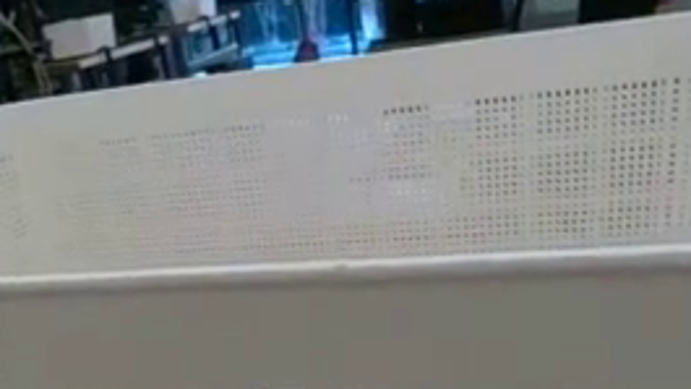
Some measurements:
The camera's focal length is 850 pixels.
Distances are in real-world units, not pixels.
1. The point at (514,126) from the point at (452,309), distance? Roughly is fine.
In the real scene, the point at (514,126) and the point at (452,309) are separated by 28 centimetres, point to point.
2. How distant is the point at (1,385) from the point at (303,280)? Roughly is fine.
The point at (1,385) lies at a distance from the point at (303,280) of about 6 centimetres.
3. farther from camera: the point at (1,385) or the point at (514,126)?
When the point at (1,385) and the point at (514,126) are compared by camera distance, the farther is the point at (514,126).
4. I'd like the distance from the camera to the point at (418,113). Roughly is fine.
Looking through the camera, the point at (418,113) is about 40 centimetres away.
